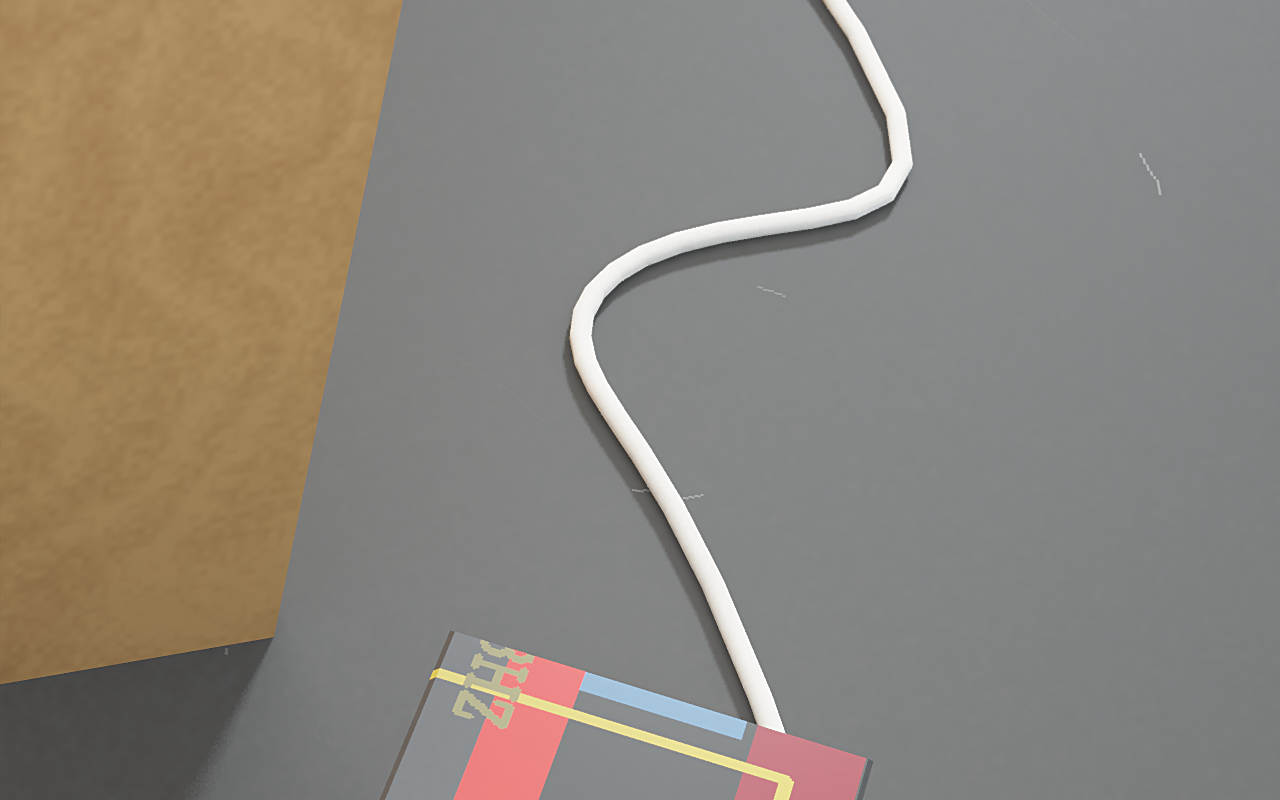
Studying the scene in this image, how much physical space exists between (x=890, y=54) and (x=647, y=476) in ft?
0.527

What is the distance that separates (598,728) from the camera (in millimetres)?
593

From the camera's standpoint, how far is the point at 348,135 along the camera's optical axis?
63.8 cm

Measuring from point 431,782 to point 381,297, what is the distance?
213 millimetres

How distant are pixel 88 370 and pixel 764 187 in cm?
21.7

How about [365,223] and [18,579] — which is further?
[365,223]

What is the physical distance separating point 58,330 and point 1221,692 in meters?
0.219

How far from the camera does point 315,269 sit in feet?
2.142

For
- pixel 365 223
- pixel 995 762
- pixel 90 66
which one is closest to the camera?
pixel 90 66

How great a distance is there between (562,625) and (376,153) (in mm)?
132

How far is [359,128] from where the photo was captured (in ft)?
2.095

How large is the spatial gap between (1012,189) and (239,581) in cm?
22.1

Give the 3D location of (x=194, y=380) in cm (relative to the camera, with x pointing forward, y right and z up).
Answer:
(65.6, -6.7, 0.3)

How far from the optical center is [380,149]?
32.07 inches

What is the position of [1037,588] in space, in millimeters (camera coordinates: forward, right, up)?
(751, 69, -33)

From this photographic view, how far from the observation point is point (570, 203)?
0.813m

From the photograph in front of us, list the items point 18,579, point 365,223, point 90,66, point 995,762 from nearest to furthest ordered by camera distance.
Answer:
point 90,66 < point 18,579 < point 995,762 < point 365,223

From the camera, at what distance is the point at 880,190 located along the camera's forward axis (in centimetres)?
83.1

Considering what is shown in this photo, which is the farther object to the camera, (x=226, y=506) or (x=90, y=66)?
(x=226, y=506)

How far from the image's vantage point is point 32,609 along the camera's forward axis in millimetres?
672

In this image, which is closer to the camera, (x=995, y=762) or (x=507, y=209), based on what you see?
(x=995, y=762)

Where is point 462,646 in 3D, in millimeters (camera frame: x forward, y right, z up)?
(601, -25, -34)

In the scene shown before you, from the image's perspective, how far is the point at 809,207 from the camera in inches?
32.61
